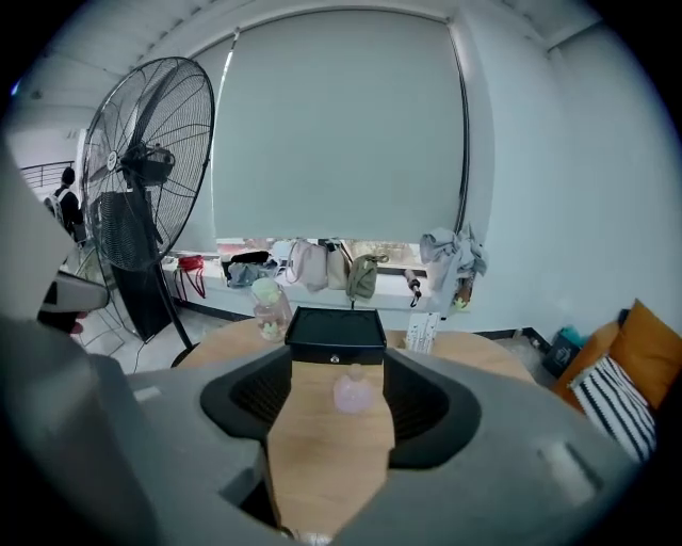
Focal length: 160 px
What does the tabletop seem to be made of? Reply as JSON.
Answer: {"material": "wood"}
Looking at this photo, would you say the container near (353, 391) is nearer to the camera than the spot at (230, 148)? Yes or no?
Answer: yes
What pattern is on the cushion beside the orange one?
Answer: It has black and white stripes.
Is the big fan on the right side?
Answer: No, it's on the left.
Tell me the distance between the camera and the spot at (209, 154). Answer in cm.
Answer: 29.8cm
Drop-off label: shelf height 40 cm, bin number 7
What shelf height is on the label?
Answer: The shelf height on the label is 40 cm.
